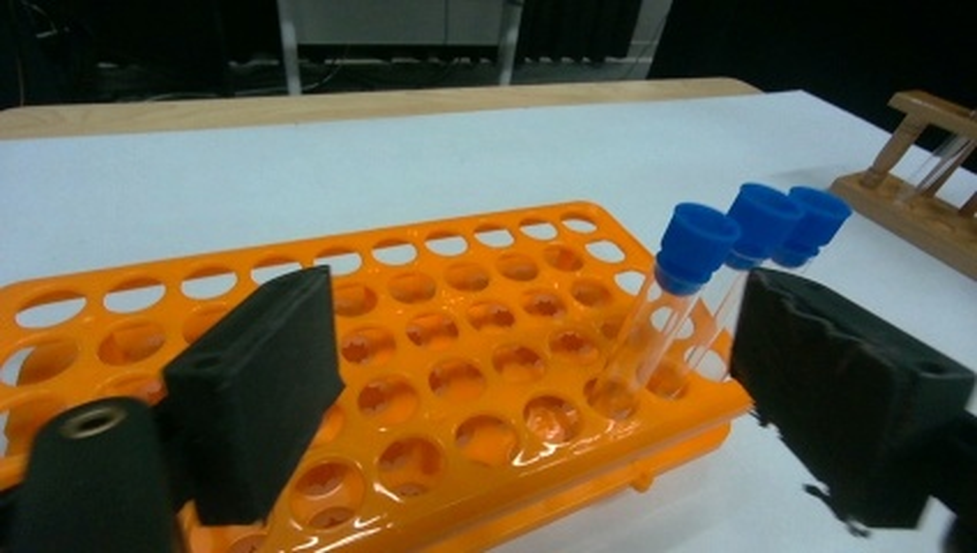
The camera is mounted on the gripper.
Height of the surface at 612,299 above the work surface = 4.7 cm
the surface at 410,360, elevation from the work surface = 4.8 cm
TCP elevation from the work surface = 10.0 cm
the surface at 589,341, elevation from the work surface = 4.6 cm
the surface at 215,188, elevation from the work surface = 0.0 cm
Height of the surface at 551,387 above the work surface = 4.8 cm
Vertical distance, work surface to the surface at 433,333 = 4.4 cm
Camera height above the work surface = 17.8 cm
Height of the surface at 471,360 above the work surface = 4.8 cm
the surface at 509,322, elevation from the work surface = 4.4 cm
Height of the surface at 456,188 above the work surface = 0.0 cm
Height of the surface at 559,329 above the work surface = 4.7 cm
